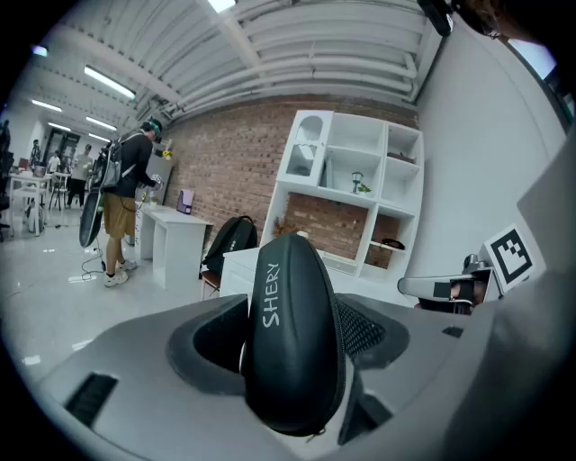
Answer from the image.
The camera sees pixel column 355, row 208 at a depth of 3.5 feet.
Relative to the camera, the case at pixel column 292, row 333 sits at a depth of 0.2 feet.
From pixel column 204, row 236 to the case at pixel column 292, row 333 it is 5.9 feet.
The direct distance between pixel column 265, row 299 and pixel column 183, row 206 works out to 7.0 feet.
